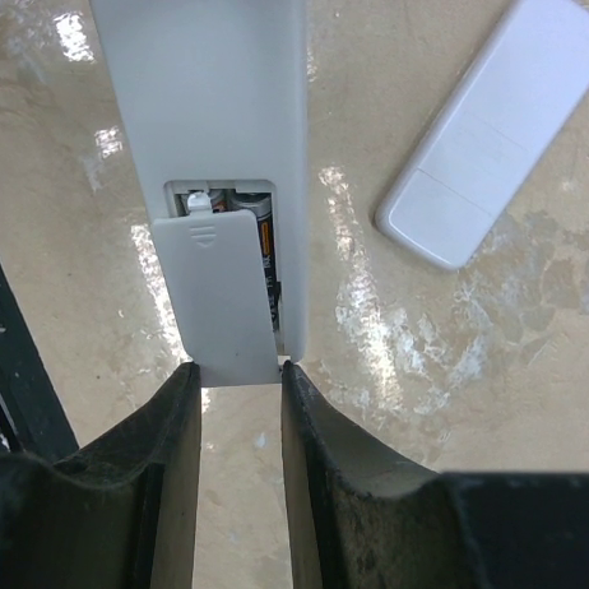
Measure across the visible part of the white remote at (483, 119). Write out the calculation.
Real size ≈ 5.2 cm
Edges: (452, 98), (538, 157)
Apparent size = sqrt((538 - 452)^2 + (157 - 98)^2) = 104 px
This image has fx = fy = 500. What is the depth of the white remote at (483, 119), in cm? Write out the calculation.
Depth = focal length * real size / apparent size = 500 * 5.2 / 104 = 25.0 cm
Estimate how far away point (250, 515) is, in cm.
31.7
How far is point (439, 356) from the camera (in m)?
0.289
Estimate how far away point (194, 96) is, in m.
0.098
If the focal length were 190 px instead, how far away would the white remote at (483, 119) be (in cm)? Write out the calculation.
Depth = focal length * real size / apparent size = 190 * 5.2 / 104 = 9.5 cm
